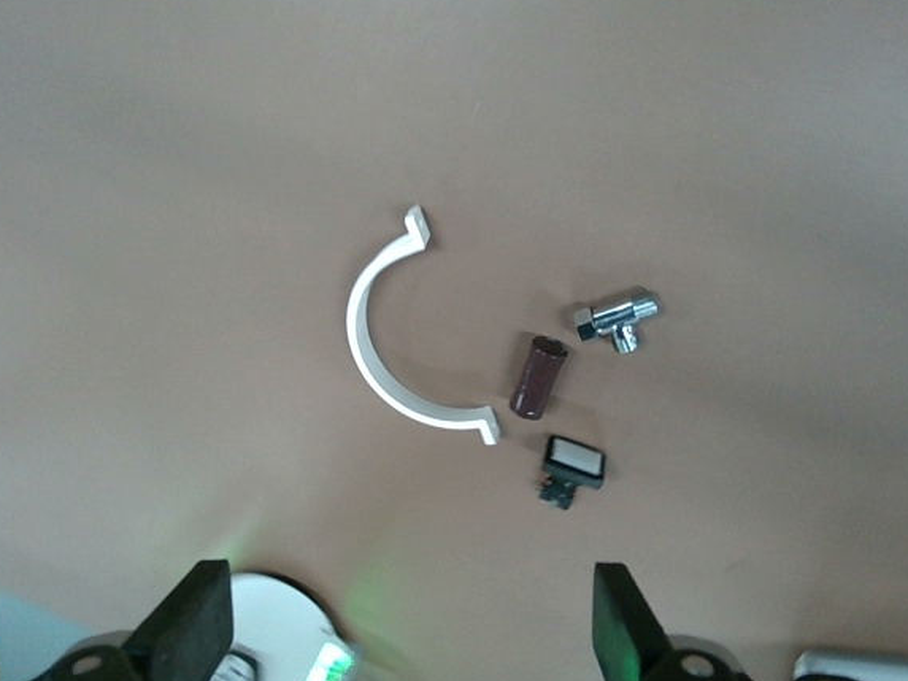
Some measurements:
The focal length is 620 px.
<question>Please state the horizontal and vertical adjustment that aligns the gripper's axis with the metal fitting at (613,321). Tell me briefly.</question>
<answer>Shift 12.7 cm right and 6.8 cm up.</answer>
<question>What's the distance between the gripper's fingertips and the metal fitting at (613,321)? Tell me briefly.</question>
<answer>Around 32.3 cm to the metal fitting at (613,321).</answer>
